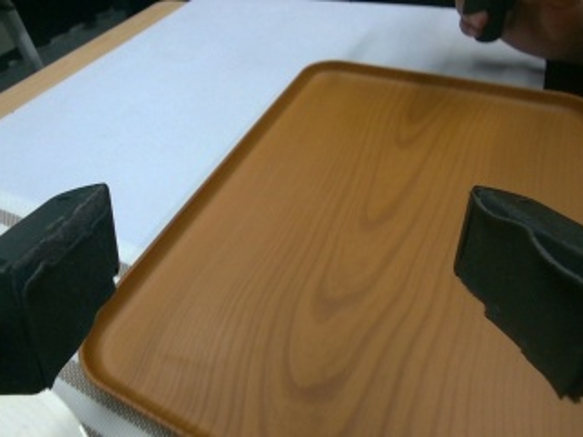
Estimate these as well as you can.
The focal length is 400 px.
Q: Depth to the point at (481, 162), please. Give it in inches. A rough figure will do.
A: 13 in
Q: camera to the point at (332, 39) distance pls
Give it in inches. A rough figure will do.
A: 20 in
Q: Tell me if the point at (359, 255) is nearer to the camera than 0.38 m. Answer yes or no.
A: Yes
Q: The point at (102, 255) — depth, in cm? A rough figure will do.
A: 8 cm
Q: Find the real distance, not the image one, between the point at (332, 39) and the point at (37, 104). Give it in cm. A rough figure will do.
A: 36 cm
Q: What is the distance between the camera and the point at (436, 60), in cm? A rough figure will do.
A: 45 cm
